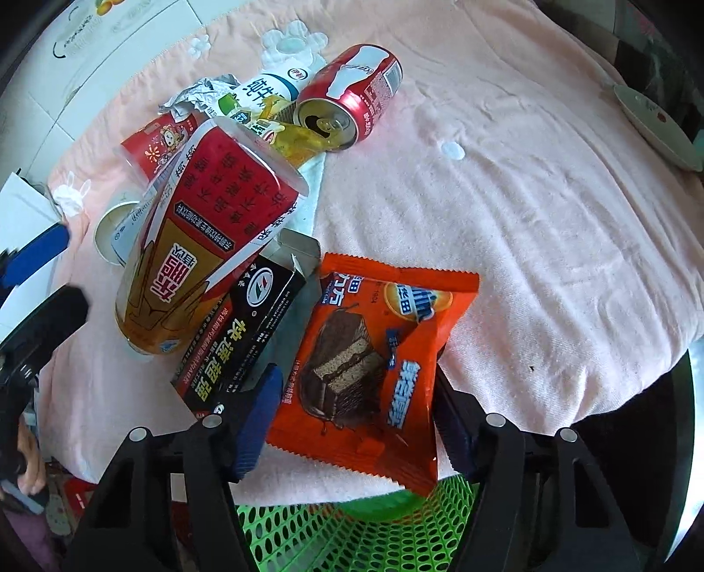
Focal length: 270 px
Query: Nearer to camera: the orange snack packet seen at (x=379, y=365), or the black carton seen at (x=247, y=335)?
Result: The orange snack packet sits closer.
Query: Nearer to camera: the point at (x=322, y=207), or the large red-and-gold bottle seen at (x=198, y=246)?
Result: The large red-and-gold bottle seen at (x=198, y=246) sits closer.
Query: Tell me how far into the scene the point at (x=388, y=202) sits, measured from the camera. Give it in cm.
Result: I'd say 17 centimeters.
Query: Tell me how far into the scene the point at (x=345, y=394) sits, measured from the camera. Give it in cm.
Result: 10 centimeters, roughly.
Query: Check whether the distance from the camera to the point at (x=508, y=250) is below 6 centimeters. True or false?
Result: false
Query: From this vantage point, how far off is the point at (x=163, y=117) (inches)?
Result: Somewhere near 9 inches.
